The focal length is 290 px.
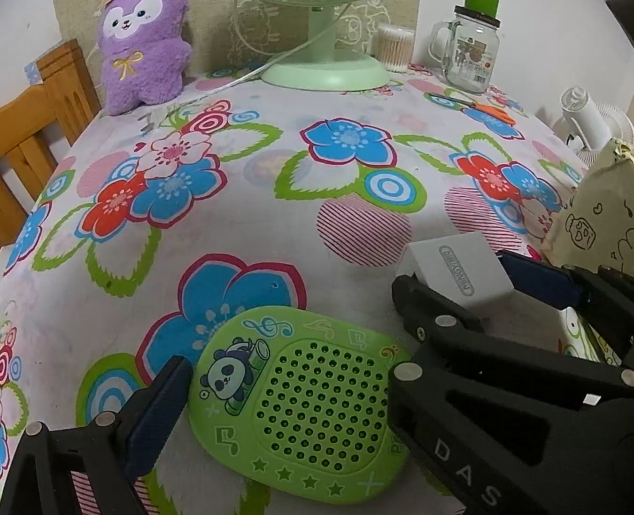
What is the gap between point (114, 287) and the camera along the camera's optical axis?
132mm

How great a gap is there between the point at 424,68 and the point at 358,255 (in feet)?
1.520

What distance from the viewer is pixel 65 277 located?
0.134m

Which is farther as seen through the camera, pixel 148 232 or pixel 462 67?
pixel 462 67

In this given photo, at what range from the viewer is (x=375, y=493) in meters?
0.074

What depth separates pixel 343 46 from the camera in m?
0.391

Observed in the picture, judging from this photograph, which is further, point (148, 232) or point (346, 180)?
point (346, 180)

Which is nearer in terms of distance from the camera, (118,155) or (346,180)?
(346,180)

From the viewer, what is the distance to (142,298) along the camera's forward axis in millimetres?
128

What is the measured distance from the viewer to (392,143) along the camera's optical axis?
21.9cm

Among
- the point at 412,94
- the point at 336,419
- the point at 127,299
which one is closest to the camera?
the point at 336,419

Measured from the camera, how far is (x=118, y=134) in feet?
0.814

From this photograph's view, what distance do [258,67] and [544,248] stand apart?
16.39 inches

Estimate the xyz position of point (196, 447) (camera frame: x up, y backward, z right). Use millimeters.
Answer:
(-74, -88, -47)

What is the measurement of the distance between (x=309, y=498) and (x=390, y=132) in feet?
0.852

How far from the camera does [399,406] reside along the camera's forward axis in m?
0.062

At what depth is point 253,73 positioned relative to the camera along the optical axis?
307mm

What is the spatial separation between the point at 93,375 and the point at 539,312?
0.242 metres

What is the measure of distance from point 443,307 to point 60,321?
0.641ft

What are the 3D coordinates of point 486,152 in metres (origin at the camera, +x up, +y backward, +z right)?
(0.103, -0.229, 0.162)

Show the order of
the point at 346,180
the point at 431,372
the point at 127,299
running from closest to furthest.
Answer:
the point at 431,372, the point at 127,299, the point at 346,180

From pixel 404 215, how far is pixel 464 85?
346 mm

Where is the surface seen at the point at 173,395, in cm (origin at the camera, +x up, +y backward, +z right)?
(-4.8, -8.4, -5.0)
